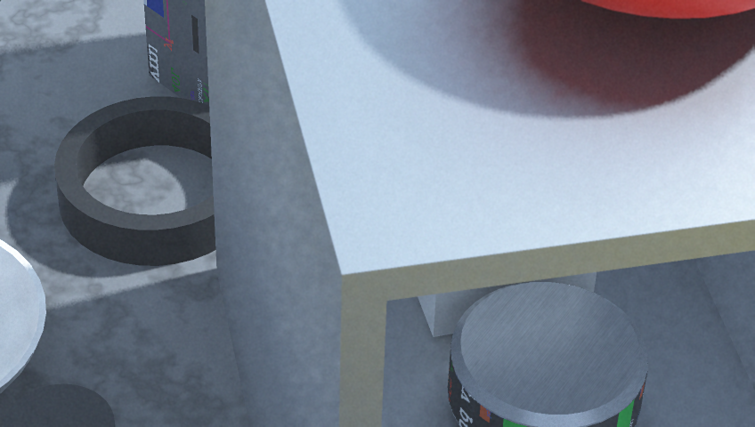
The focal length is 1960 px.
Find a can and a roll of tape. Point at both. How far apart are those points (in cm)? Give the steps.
Can: at (546, 360), depth ≈ 83.6 cm
Roll of tape: at (122, 227), depth ≈ 92.2 cm
Offset in the image plane ≈ 20.0 cm
Depth offset = 92.2 - 83.6 = 8.6 cm
Distance = √(offset in the image plane² + depth offset²) = √(20.0² + 8.6²) = 21.8 cm
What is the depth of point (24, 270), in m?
0.89
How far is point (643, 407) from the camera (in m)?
0.86
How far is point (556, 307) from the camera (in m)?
0.86
